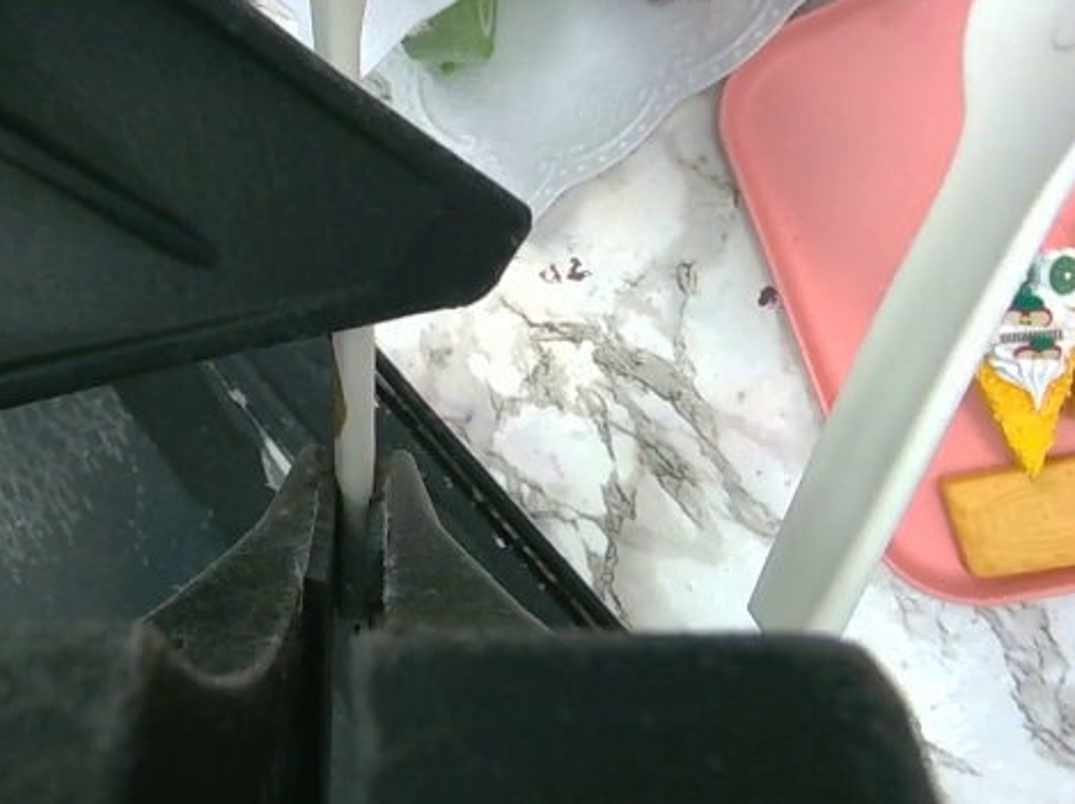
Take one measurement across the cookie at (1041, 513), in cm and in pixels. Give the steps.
True span ≈ 3.1 cm
Endpoints: (1035, 477), (1051, 568)
Span in the image = √((1051 − 1035)² + (568 − 477)²) = 92 px
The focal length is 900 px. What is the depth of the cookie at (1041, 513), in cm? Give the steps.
Depth = focal length × true span / span in the image = 900 × 3.1 / 92 = 30.3 cm
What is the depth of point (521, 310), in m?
0.400
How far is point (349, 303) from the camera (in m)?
0.097
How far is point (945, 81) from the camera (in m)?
0.317
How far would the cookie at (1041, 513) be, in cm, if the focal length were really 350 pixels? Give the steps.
Depth = focal length × true span / span in the image = 350 × 3.1 / 92 = 11.8 cm
